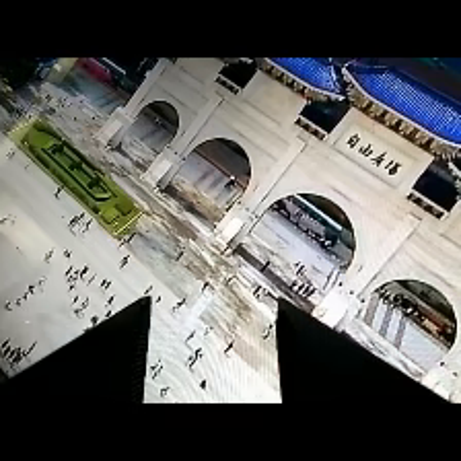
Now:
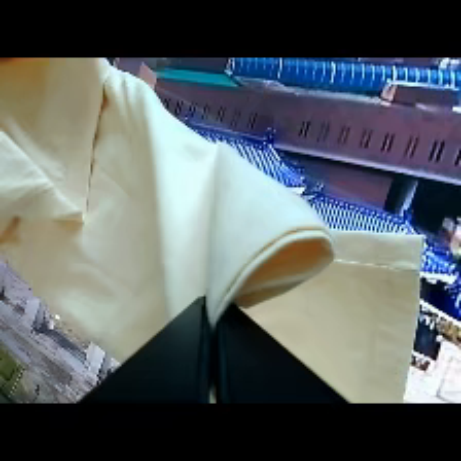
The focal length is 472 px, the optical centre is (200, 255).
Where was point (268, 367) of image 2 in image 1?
on the gripper
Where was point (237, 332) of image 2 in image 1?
on the gripper
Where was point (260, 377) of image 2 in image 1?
on the gripper
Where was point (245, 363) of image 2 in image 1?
on the gripper
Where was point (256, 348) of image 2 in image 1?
on the gripper
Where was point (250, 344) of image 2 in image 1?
on the gripper
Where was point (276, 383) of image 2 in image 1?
on the gripper
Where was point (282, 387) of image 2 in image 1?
on the gripper
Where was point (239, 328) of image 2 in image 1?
on the gripper
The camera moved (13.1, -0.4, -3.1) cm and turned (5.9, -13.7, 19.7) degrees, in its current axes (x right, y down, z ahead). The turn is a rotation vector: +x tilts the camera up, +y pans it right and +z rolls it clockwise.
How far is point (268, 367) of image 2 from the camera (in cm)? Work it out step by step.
Match in image 1: it moves with the camera, so can't triangulate
Estimated depth ≈ 11.2 cm
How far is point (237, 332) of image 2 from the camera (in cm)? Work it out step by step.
Match in image 1: it moves with the camera, so can't triangulate
Estimated depth ≈ 13.3 cm
